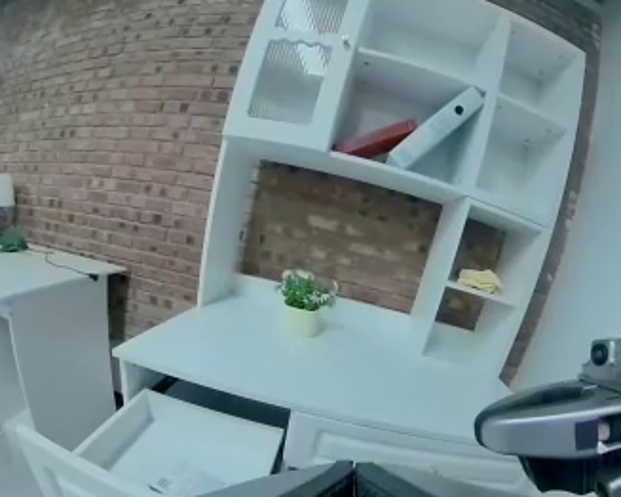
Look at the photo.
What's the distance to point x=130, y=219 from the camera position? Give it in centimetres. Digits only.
124.2

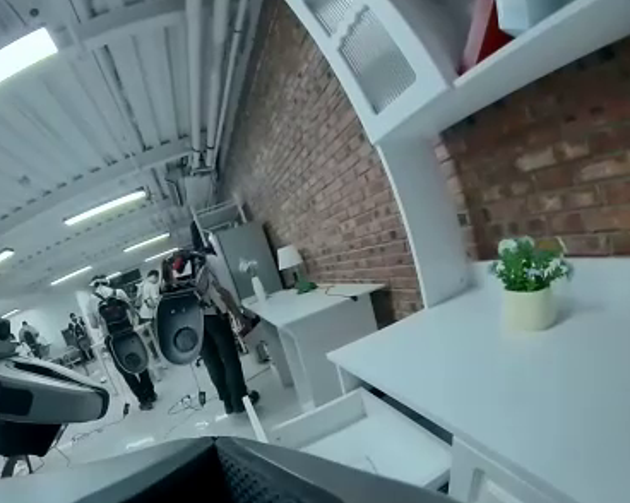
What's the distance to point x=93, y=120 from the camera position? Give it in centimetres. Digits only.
184.6

